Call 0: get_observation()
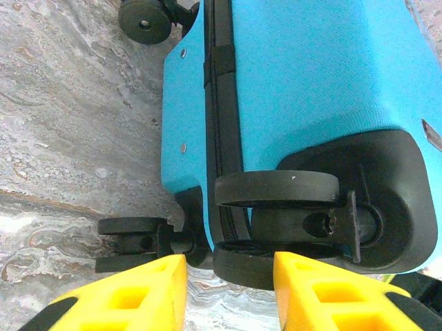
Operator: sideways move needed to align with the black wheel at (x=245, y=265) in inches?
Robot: Right 0.3 in
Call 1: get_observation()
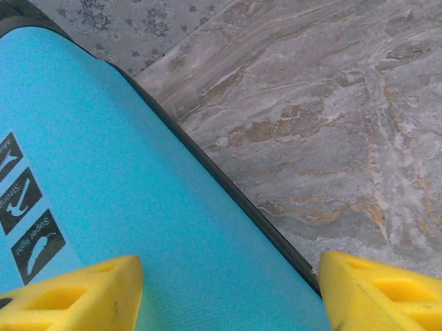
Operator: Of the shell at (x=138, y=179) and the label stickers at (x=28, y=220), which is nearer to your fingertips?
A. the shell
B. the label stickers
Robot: A. the shell
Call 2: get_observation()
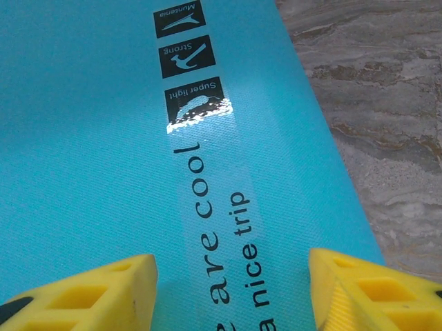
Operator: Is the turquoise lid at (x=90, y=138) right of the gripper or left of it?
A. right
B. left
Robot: B. left
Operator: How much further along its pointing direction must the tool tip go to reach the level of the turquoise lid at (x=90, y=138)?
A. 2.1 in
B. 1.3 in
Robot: A. 2.1 in
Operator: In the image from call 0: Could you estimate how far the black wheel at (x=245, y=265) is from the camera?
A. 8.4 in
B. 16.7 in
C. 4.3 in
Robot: C. 4.3 in
